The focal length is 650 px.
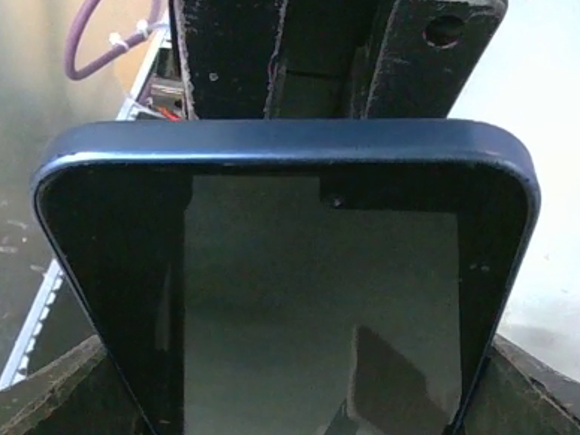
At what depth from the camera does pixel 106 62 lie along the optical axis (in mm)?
516

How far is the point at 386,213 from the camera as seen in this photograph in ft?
0.287

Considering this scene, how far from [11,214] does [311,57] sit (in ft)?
1.136

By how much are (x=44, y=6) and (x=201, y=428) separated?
19.52 inches

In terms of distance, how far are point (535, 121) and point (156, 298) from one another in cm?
53.3

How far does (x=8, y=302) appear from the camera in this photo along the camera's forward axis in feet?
1.325

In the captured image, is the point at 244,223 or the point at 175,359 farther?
the point at 175,359

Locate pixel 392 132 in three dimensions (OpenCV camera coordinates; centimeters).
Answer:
(1.3, -1.1, 8.4)

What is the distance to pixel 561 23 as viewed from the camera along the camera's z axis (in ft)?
2.135

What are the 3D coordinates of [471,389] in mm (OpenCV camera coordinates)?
(36, 34, 124)

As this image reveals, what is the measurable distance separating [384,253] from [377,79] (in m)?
0.053

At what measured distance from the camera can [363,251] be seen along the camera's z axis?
0.094 m

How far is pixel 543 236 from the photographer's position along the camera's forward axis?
1.657 feet

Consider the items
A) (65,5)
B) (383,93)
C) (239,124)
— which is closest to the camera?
(239,124)

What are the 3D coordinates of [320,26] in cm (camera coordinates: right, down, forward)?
(0.7, -4.1, 14.2)

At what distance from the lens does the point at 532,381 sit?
10.1 centimetres

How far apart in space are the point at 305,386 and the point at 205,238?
45 millimetres

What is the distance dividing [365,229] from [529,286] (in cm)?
42.7

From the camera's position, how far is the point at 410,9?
0.120 meters

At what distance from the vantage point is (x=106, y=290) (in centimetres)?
10.3

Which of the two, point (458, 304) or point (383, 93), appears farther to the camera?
point (383, 93)

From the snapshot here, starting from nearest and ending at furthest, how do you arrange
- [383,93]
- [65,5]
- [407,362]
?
1. [407,362]
2. [383,93]
3. [65,5]

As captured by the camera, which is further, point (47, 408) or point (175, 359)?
point (175, 359)
